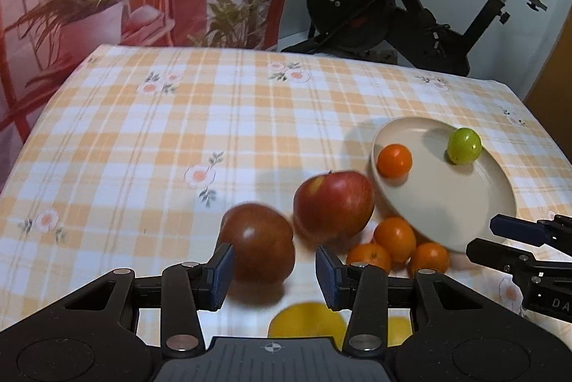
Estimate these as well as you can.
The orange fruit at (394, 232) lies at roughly 24 centimetres from the camera.
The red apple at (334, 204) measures 7 centimetres across.
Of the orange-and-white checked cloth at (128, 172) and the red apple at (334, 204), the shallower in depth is the red apple.
